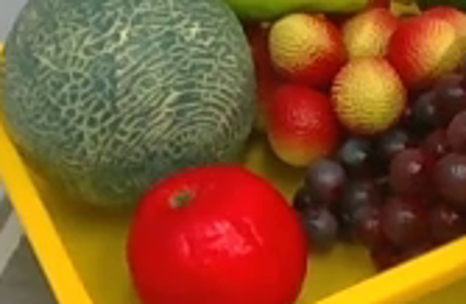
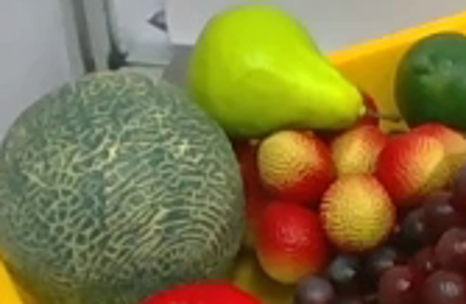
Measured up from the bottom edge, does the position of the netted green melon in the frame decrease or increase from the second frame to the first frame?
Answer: increase
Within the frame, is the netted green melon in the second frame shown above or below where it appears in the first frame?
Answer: below
